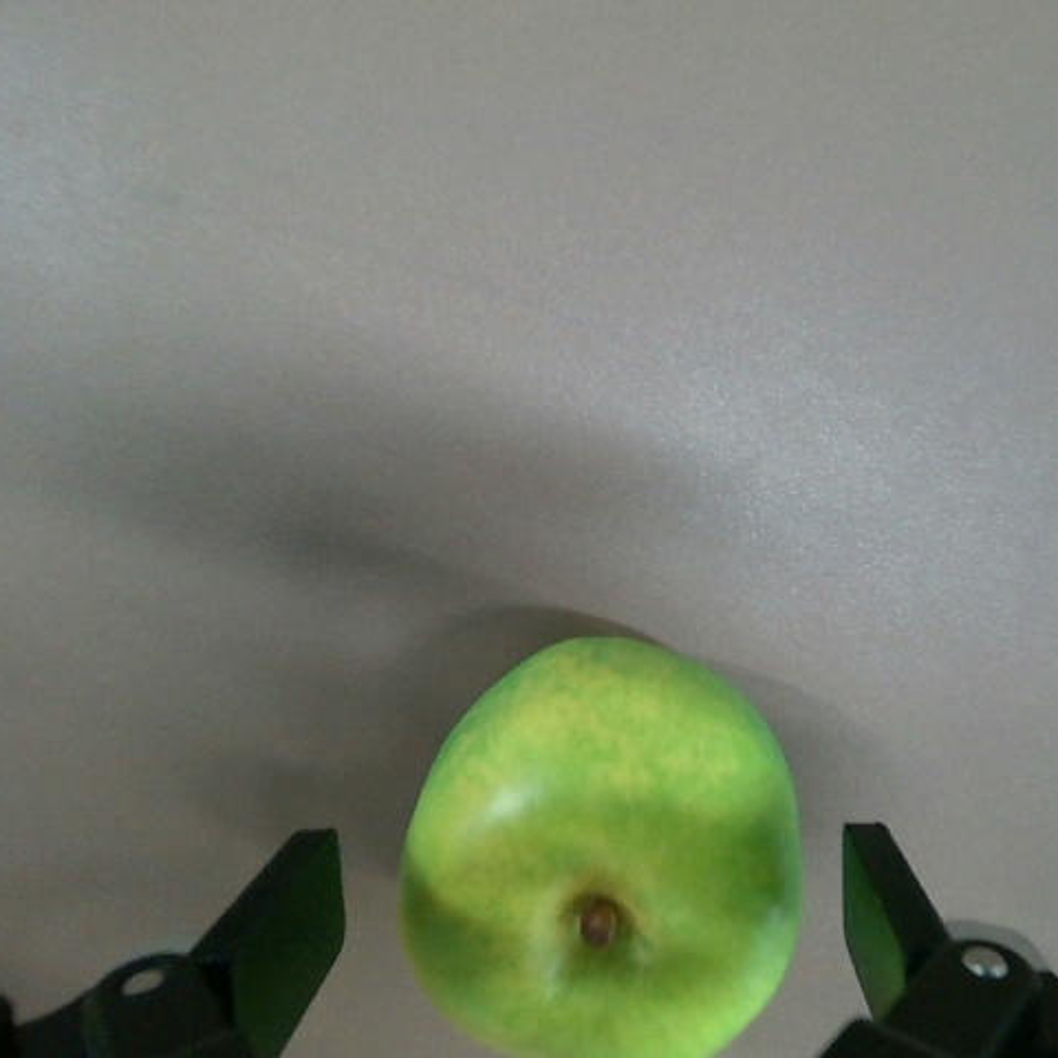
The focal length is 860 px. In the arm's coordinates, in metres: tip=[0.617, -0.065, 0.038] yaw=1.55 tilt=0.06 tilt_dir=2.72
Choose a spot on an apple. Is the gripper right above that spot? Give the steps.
Apple: pixel (602, 851)
Spot straight below the gripper: (592, 842)
Gap right in the image: about 0.003 m
Gap up in the image: about 0.007 m
Image right, in the arm's axes = (cos(yaw), sin(yaw)) = (cos(1.55), sin(1.55)) = (0.021, 1.000)
Image up, in the arm's axes = (-sin(yaw), cos(yaw)) = (-1.000, 0.021)
Move = gap right * image right + gap up * image up = 0.003 * (0.021, 1.000) + 0.007 * (-1.000, 0.021) = (-0.007, 0.003) m
New position = tip + move = (0.617, -0.065) + (-0.007, 0.003) = (0.610, -0.062) m
Distance to move = sqrt((-0.007)^2 + 0.003^2) = 0.008 m
Lined up (within 0.02 m)? 0.008 < 0.02, so yes
